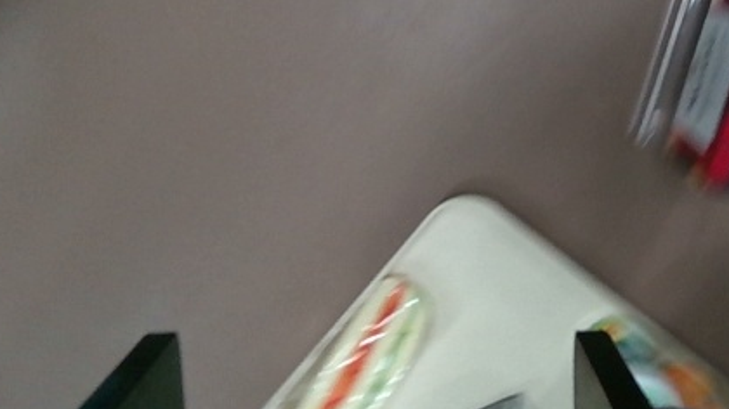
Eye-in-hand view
### To grab the tray seen at (471,255), do I steer left or right?
Right for the tray seen at (471,255).

### How much more forward travel do the fingers need to be level with the tray seen at (471,255)? Roughly is fine.
33 cm.

